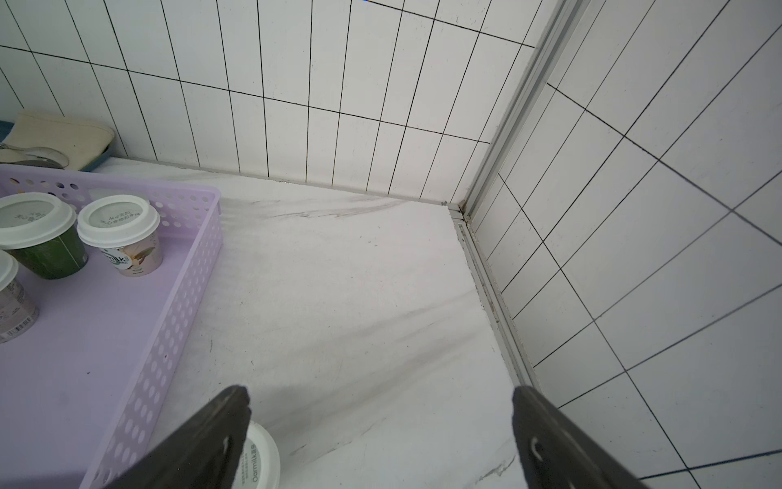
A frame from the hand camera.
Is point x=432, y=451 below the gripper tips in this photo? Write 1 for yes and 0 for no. 1.
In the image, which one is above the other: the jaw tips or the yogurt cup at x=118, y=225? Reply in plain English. The yogurt cup at x=118, y=225 appears above the jaw tips in the image.
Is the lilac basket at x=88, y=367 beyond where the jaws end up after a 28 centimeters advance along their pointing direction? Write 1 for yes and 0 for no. 0
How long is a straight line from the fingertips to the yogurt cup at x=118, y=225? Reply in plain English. 38.1 centimeters from the fingertips.
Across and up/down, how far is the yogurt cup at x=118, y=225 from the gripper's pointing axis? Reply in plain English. Move 30.5 centimeters left and 3.5 centimeters down.
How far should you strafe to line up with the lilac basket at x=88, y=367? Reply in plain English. Estimate: 29.8 centimeters left.
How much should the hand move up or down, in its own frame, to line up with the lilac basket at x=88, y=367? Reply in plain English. You'd move 14.0 centimeters down.
